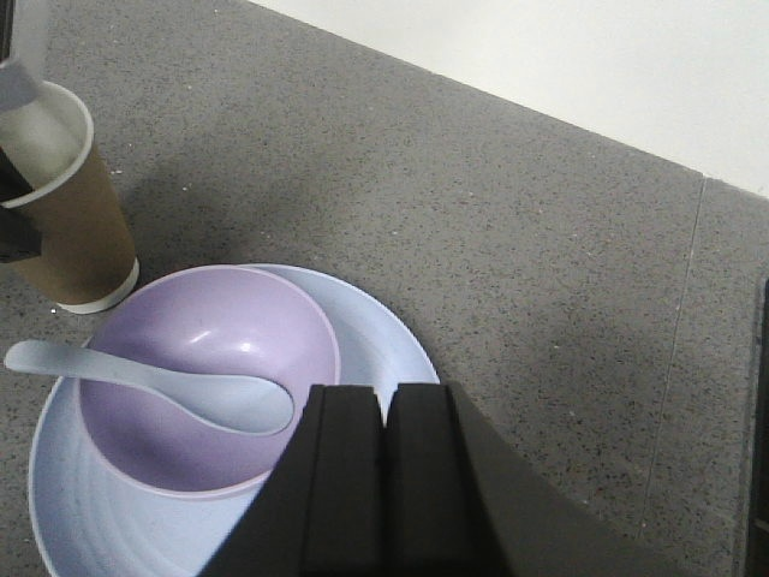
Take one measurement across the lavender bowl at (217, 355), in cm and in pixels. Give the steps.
Actual size ≈ 13.0 cm
Edge pixels: (124, 478), (277, 277)
Apparent size = √((277 − 124)² + (478 − 277)²) = 253 px
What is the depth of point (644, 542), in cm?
34.6
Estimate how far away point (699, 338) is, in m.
0.441
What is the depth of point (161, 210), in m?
0.450
